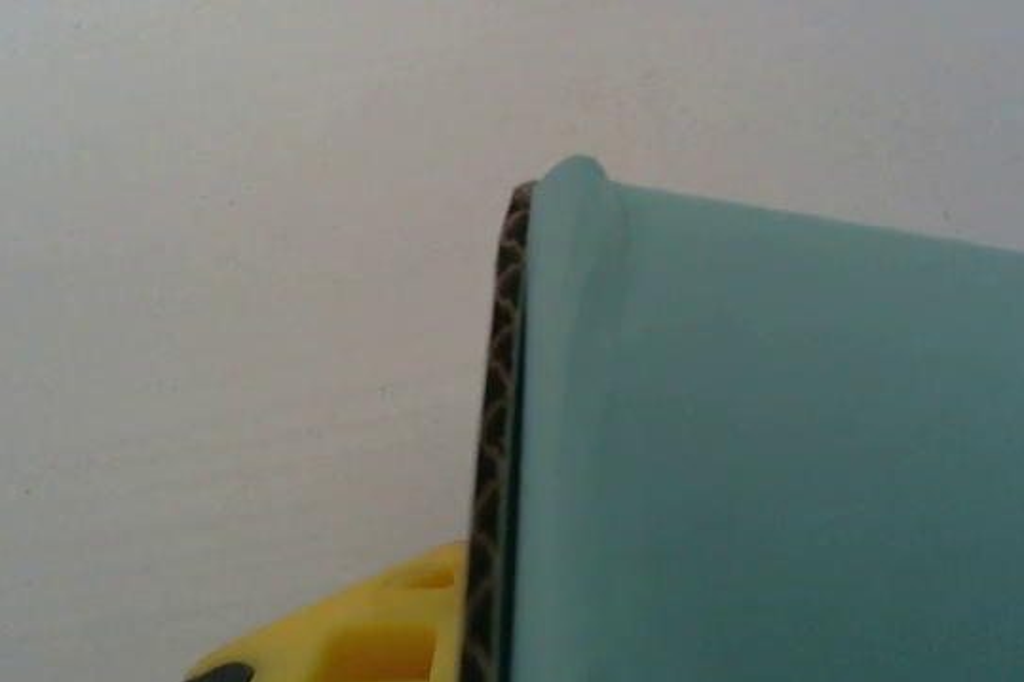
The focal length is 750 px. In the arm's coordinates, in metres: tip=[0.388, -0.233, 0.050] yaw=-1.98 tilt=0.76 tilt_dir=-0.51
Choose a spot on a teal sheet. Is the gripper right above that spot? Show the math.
Teal sheet: pixel (821, 462)
Where the gripper would land: (506, 567)
Offset right in the image ≈ 0.053 m
Offset up in the image ≈ 0.016 m
Image right, in the arm's axes = (cos(yaw), sin(yaw)) = (cos(-1.98), sin(-1.98)) = (-0.398, -0.917)
Image up, in the arm's axes = (-sin(yaw), cos(yaw)) = (0.917, -0.398)
Move = offset right × image right + offset up × image up = 0.053 × (-0.398, -0.917) + 0.016 × (0.917, -0.398) = (-0.006, -0.055) m
New position = tip + move = (0.388, -0.233) + (-0.006, -0.055) = (0.382, -0.288) m
Distance to move = √((-0.006)² + (-0.055)²) = 0.055 m
Lined up (within 0.02 m)? 0.055 ≥ 0.02, so no
